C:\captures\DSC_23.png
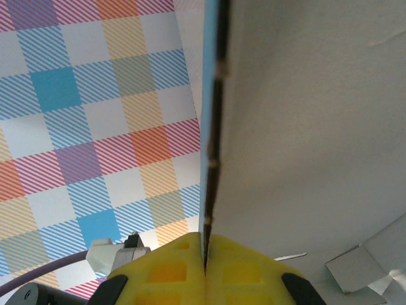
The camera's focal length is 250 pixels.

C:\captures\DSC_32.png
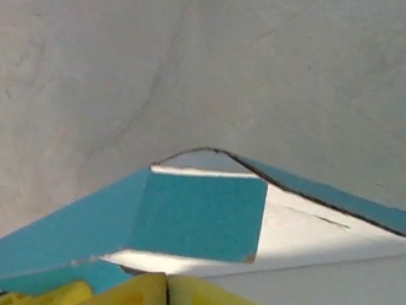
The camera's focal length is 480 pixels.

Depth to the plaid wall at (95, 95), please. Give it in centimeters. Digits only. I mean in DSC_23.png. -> 58.1
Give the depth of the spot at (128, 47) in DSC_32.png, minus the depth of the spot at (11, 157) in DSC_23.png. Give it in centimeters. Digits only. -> -17.8
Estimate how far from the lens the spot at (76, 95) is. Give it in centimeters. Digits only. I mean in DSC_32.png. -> 43.8
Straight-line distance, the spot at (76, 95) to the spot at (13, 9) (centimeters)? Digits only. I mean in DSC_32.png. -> 12.0
